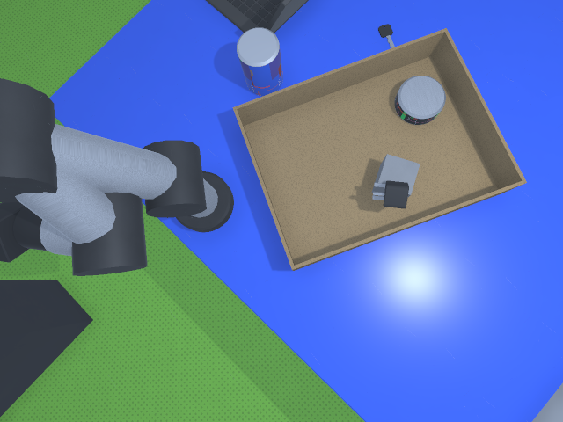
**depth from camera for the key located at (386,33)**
72.8 centimeters

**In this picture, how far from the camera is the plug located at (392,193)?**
57.8 centimeters

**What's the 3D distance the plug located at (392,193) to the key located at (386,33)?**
35.9 centimeters

